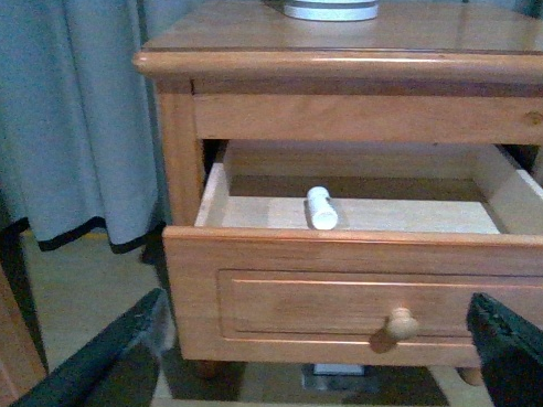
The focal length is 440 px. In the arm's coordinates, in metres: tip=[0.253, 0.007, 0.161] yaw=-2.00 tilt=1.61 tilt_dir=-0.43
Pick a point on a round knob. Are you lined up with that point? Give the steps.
Round knob: pixel (400, 325)
Spot straight below the gripper: below the picture
Gap right in the picture ≈ 0.106 m
Gap up in the picture ≈ 0.219 m
Picture right, in the arm's axes = (cos(yaw), sin(yaw)) = (cos(-2.00), sin(-2.00)) = (-0.416, -0.909)
Picture up, in the arm's axes = (-sin(yaw), cos(yaw)) = (0.909, -0.416)
Move = gap right · picture right + gap up · picture up = 0.106 · (-0.416, -0.909) + 0.219 · (0.909, -0.416) = (0.155, -0.187) m
Goal = tip + move = (0.253, 0.007) + (0.155, -0.187) = (0.408, -0.180) m
Length of the move = √(0.155² + (-0.187)²) = 0.243 m
Lined up (within 0.02 m)? 0.243 ≥ 0.02, so no
